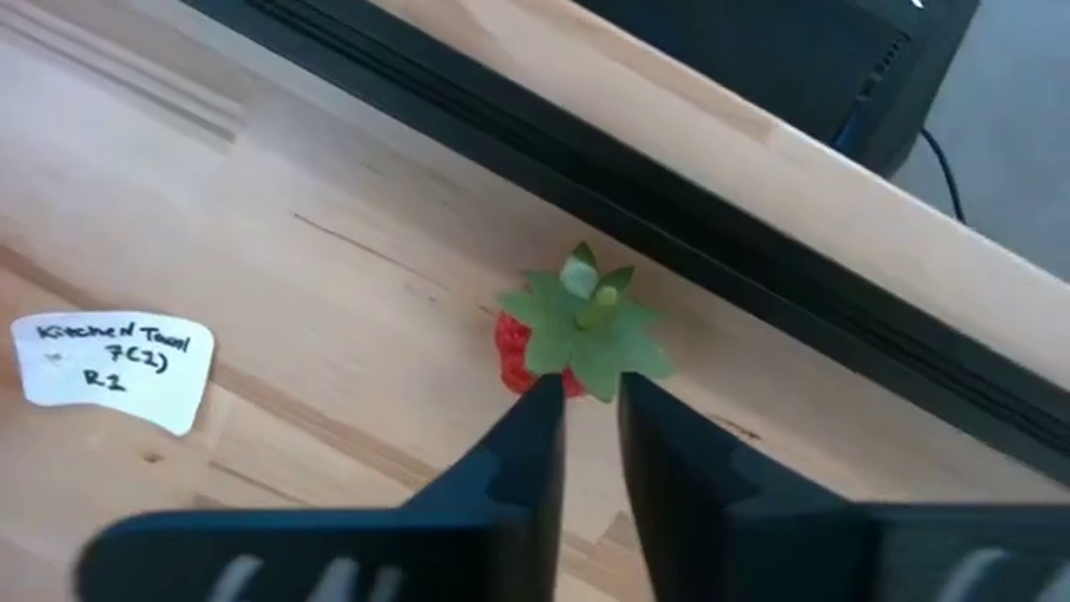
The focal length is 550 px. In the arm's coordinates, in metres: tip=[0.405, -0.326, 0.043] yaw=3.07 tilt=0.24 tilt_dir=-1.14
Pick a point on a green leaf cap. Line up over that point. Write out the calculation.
Green leaf cap: at (575, 335)
Where the gripper would land: (600, 375)
Gap right in the image ≈ -0.006 m
Gap up in the image ≈ 0.009 m
Image right, in the arm's axes = (cos(yaw), sin(yaw)) = (cos(3.07), sin(3.07)) = (-0.997, 0.072)
Image up, in the arm's axes = (-sin(yaw), cos(yaw)) = (-0.072, -0.997)
Move = gap right * image right + gap up * image up = -0.006 * (-0.997, 0.072) + 0.009 * (-0.072, -0.997) = (0.005, -0.009) m
Goal = tip + move = (0.405, -0.326) + (0.005, -0.009) = (0.410, -0.335) m
Length of the move = sqrt(0.005^2 + (-0.009)^2) = 0.010 m
Lined up already (within 0.02 m)? 0.010 < 0.02, so yes
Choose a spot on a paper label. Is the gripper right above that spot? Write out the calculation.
Paper label: at (109, 368)
Where the gripper would land: (600, 375)
Gap right in the image ≈ -0.146 m
Gap up in the image ≈ -0.008 m
Image right, in the arm's axes = (cos(yaw), sin(yaw)) = (cos(3.07), sin(3.07)) = (-0.997, 0.072)
Image up, in the arm's axes = (-sin(yaw), cos(yaw)) = (-0.072, -0.997)
Move = gap right * image right + gap up * image up = -0.146 * (-0.997, 0.072) + (-0.008) * (-0.072, -0.997) = (0.146, -0.003) m
Goal = tip + move = (0.405, -0.326) + (0.146, -0.003) = (0.551, -0.329) m
Length of the move = sqrt(0.146^2 + (-0.003)^2) = 0.146 m
Lined up (within 0.02 m)? 0.146 >= 0.02, so no
